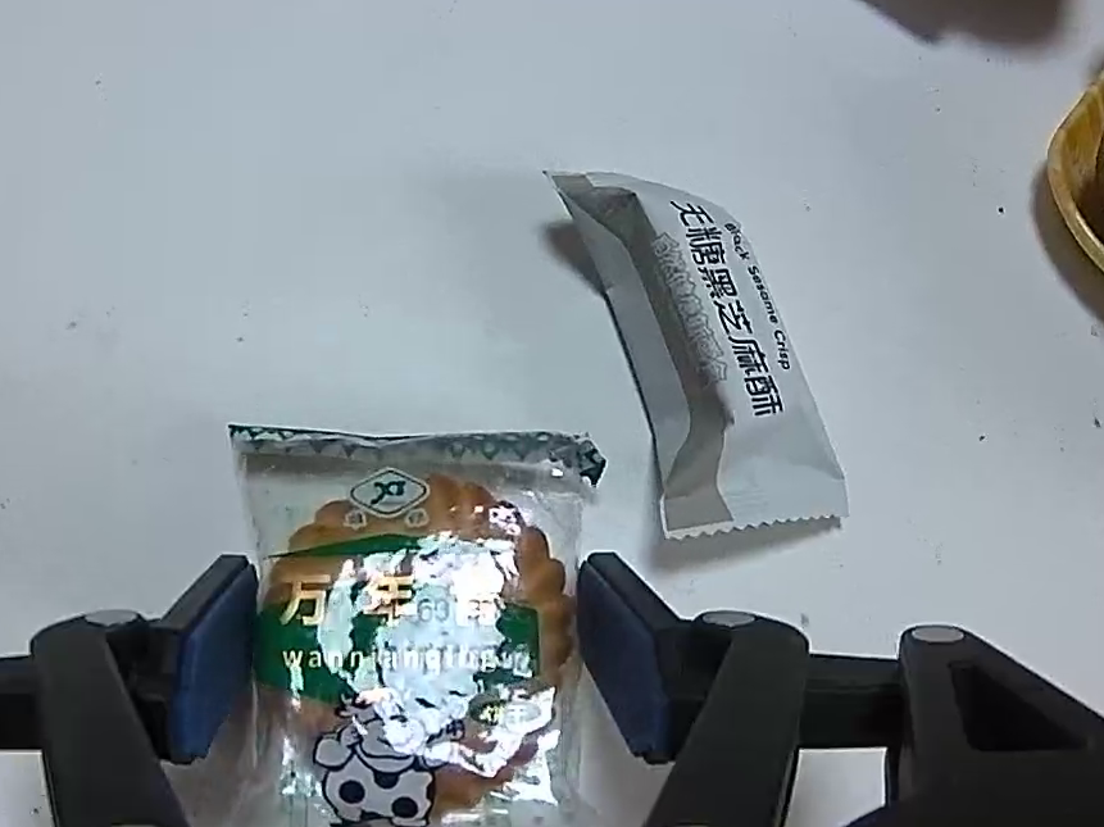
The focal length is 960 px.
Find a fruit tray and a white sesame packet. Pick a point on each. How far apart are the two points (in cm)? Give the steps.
Fruit tray: at (1072, 154), depth: about 19.8 cm
White sesame packet: at (744, 450), depth: about 16.0 cm
Offset in the image plane: about 12.7 cm
Depth offset = 19.8 - 16.0 = 3.8 cm
Total distance = sqrt(offset in the image plane^2 + depth offset^2) = sqrt(12.7^2 + 3.8^2) = 13.3 cm
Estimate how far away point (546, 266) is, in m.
0.200
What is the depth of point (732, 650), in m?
0.087
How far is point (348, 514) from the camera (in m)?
0.130
